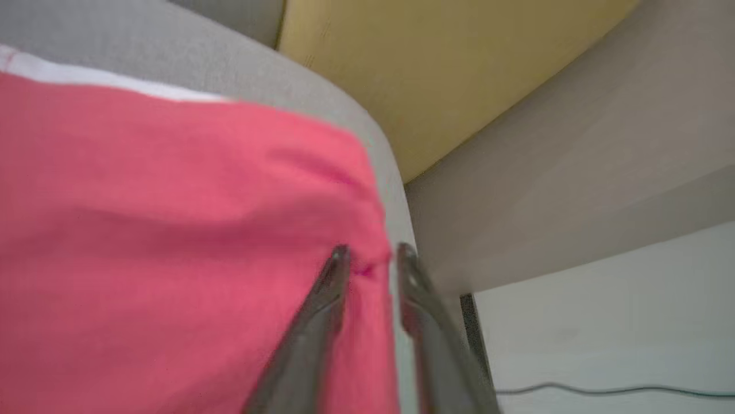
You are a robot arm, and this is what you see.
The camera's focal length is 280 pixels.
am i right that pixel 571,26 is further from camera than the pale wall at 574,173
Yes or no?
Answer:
No
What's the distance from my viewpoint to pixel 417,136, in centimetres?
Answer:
About 41.0 cm
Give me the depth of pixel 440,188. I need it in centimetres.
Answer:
About 54.6 cm
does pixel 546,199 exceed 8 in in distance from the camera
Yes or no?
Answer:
Yes
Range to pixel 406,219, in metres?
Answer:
About 0.283 m
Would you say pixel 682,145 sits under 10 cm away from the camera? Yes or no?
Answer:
No
